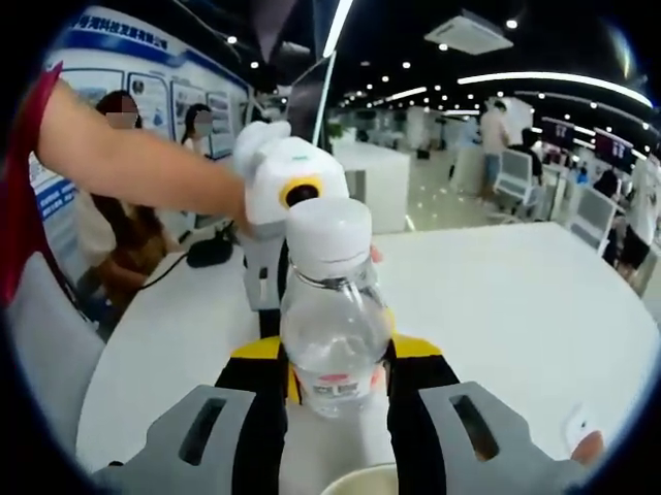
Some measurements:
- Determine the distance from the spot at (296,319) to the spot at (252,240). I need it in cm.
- Best guess: 9.9cm.
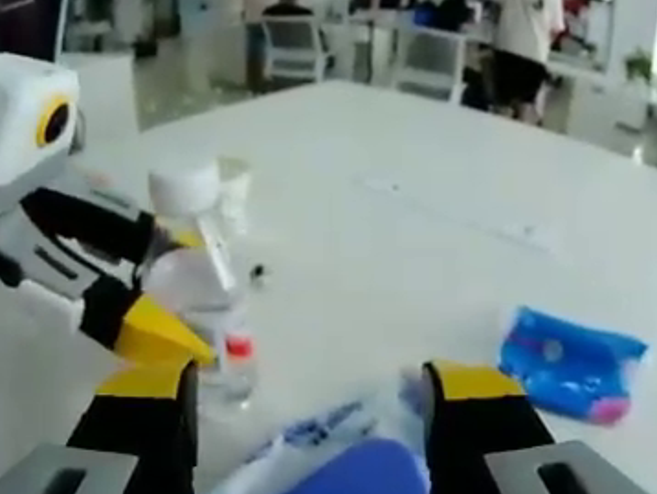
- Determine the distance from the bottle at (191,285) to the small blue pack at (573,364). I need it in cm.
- Best guess: 29.0cm.
